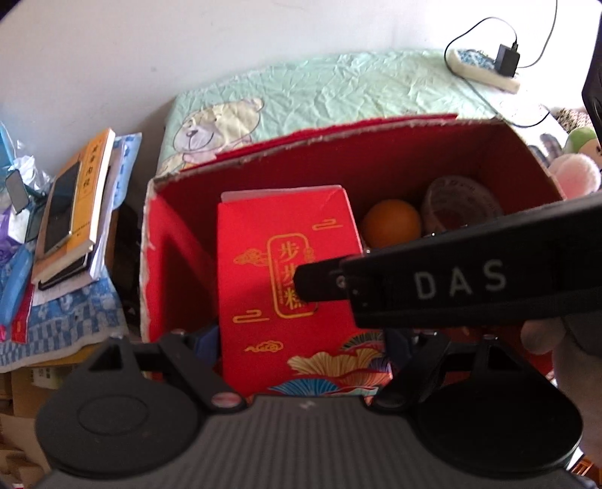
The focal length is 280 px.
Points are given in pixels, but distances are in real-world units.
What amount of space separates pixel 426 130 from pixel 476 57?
0.494 metres

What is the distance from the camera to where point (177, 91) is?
18.36 inches

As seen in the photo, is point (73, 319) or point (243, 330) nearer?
point (243, 330)

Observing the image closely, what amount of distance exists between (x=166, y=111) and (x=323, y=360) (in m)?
0.606

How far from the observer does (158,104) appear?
0.476 meters

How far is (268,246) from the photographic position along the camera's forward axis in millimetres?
145

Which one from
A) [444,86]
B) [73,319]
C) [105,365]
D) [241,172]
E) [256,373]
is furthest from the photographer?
[444,86]

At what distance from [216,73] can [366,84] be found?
0.980 ft

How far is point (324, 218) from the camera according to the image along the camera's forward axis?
0.155 metres

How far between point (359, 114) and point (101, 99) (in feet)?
1.735

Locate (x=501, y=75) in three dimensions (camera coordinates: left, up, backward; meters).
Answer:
(-0.401, 0.368, -0.397)

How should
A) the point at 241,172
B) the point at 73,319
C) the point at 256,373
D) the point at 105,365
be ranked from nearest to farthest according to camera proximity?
1. the point at 105,365
2. the point at 256,373
3. the point at 241,172
4. the point at 73,319

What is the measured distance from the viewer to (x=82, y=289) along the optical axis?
29.1 cm

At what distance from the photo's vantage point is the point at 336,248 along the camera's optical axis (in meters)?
0.147

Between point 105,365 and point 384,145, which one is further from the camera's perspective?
point 384,145

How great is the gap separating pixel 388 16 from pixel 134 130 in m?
0.611

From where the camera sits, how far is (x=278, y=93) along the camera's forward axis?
1.398 feet

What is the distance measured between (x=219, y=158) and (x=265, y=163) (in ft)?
0.104

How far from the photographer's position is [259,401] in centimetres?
6.1

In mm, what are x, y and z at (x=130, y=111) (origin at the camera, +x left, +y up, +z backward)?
(391, 303, -461)

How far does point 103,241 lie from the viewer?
31.4cm

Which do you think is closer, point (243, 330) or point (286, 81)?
point (243, 330)

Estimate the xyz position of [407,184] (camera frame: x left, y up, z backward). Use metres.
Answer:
(-0.090, 0.062, -0.244)
